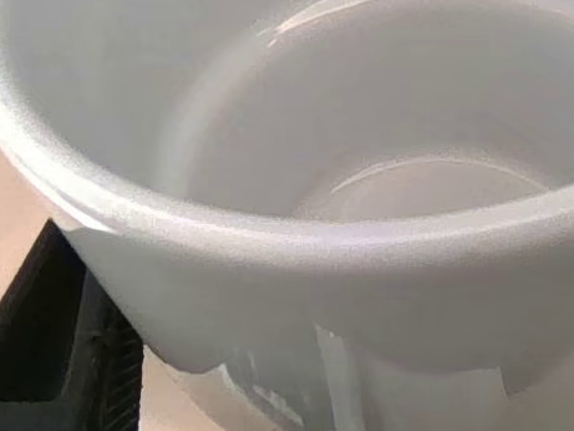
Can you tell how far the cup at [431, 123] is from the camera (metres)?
0.127
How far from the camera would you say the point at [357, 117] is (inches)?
5.0
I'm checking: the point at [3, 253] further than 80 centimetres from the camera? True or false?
False.
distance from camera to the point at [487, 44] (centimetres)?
12.1
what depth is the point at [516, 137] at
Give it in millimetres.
123
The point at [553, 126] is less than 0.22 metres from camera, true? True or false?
True.
